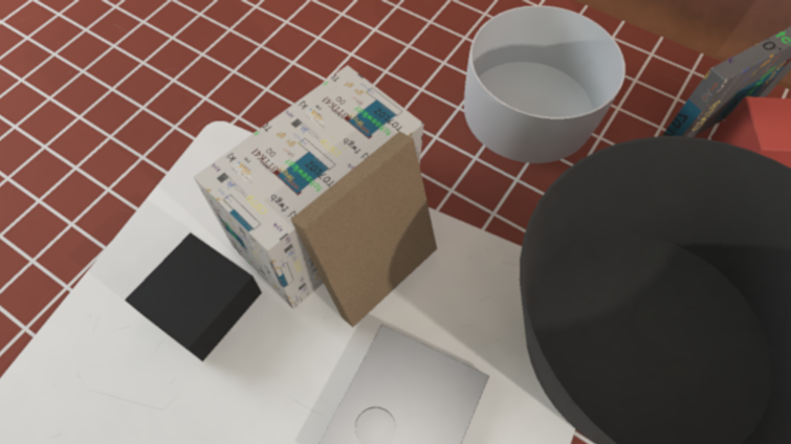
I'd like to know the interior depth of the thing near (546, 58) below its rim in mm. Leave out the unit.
62
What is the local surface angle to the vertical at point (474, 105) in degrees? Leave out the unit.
3
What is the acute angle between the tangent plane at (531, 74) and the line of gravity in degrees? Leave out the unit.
90
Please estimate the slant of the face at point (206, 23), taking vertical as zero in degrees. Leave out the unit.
90
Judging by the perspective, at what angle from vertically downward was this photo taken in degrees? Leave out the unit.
29
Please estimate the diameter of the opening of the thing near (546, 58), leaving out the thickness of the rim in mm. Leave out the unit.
126
